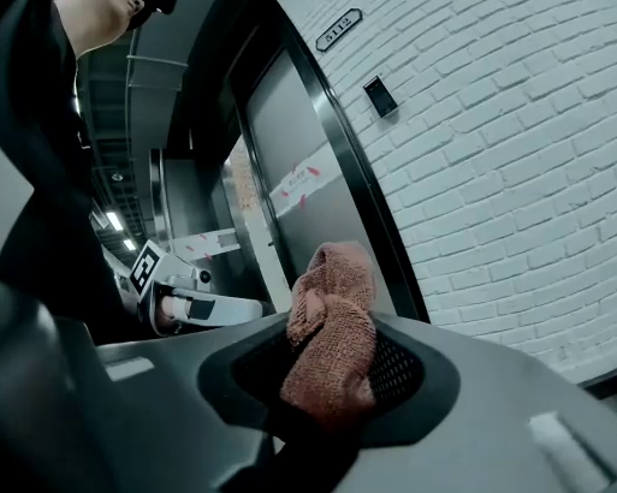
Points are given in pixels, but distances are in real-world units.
(1) how far point <389, 188> from point <263, 331>
Solution: 59.6 cm.
(2) From where this photo was taken, how far away is point <330, 97>?
Solution: 58.0 cm.
(3) Do you have the cloth in sight? Write 1 for yes and 0 for no.
Solution: 1
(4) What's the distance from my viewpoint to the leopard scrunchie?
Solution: I don't see the leopard scrunchie anywhere in the frame.
